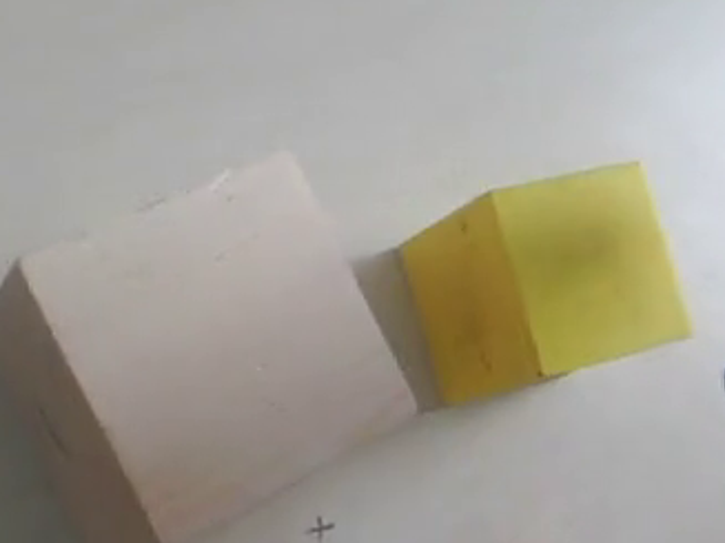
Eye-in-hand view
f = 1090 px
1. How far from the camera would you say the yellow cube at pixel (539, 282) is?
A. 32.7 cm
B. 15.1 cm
A. 32.7 cm
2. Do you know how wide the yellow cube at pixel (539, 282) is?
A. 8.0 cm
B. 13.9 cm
A. 8.0 cm
